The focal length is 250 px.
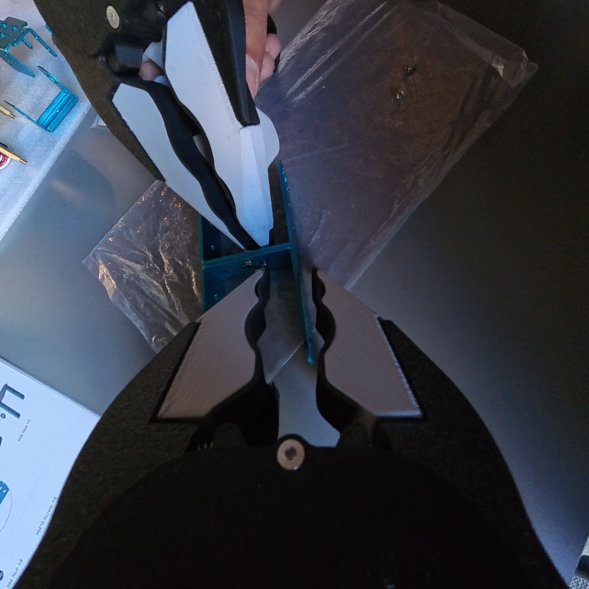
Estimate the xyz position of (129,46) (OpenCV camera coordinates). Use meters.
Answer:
(-0.073, -0.110, 0.110)

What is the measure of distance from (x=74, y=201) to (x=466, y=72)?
31.9 centimetres

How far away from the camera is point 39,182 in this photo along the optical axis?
0.228 meters

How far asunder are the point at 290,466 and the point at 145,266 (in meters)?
0.182

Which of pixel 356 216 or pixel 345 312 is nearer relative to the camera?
pixel 345 312

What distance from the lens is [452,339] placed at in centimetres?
13.3

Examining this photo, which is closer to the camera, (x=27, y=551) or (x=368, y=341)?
(x=368, y=341)

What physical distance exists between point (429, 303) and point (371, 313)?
0.202 ft

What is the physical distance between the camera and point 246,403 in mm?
69

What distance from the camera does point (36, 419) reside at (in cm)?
17.2

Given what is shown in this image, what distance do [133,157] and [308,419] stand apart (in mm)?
249

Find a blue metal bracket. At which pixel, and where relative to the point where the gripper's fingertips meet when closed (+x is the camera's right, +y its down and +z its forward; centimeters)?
(294,255), offset (0.0, -0.8, -1.4)

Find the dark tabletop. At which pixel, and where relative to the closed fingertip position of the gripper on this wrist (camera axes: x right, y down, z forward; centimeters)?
[478,318], offset (9.9, 2.8, -1.9)

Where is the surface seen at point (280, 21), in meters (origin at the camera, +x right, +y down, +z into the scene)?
(-0.012, -0.235, 0.212)

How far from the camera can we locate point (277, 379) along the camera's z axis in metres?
0.147

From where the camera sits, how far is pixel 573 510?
10.9cm

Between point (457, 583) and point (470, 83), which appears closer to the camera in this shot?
point (457, 583)

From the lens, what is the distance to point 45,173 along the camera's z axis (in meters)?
0.229

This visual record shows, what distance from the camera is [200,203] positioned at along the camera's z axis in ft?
0.443
